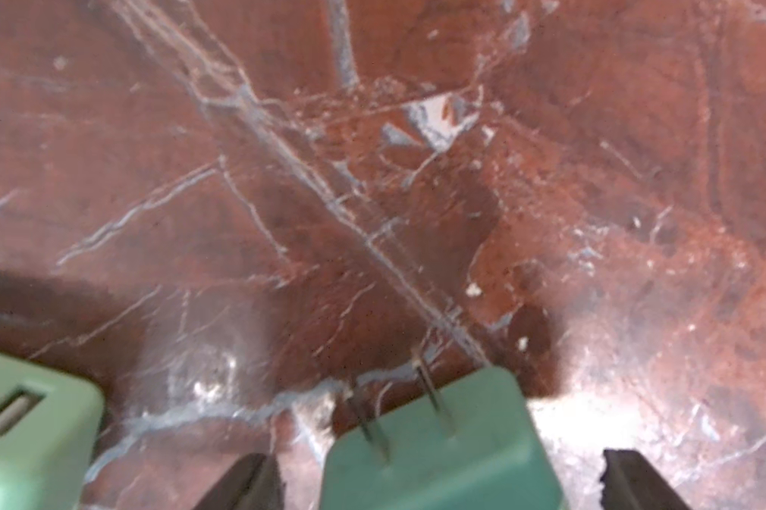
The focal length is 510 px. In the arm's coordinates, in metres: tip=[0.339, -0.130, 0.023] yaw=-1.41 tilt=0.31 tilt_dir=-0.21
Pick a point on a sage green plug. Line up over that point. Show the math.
Sage green plug: at (447, 495)
Where the gripper would land: (439, 477)
Error right in the image ≈ 0.000 m
Error up in the image ≈ 0.007 m (measured parallel to the ground, though from here the point appears below the landing spot)
Image right, in the arm's axes = (cos(yaw), sin(yaw)) = (cos(-1.41), sin(-1.41)) = (0.160, -0.987)
Image up, in the arm's axes = (-sin(yaw), cos(yaw)) = (0.987, 0.160)
Move = error right × image right + error up × image up = 0.000 × (0.160, -0.987) + 0.007 × (0.987, 0.160) = (0.007, 0.001) m
Target = tip + move = (0.339, -0.130) + (0.007, 0.001) = (0.346, -0.129) m
Length of the move = √(0.007² + 0.001²) = 0.007 m
Lined up before moving (within 0.02 m)? 0.007 < 0.02, so yes
